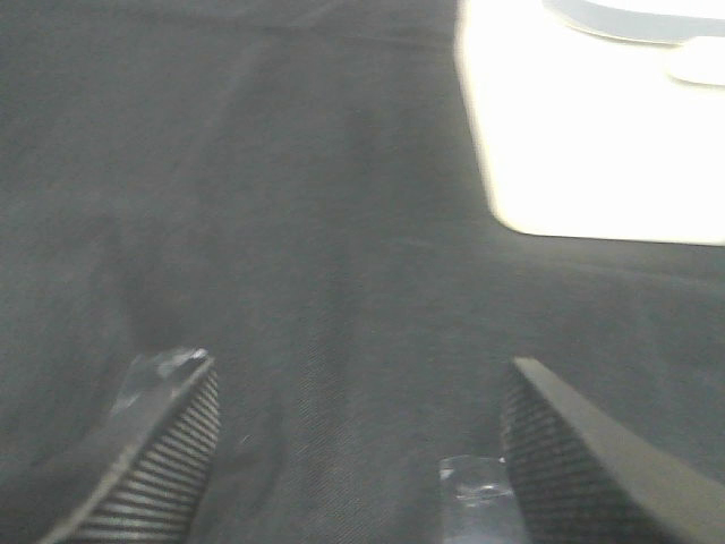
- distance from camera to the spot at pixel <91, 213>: 15.2in.
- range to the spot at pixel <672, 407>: 13.0in.
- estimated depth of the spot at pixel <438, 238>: 15.5in.
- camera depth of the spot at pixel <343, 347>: 13.4in.
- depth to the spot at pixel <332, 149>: 17.4in.
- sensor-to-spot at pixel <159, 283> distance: 14.1in.
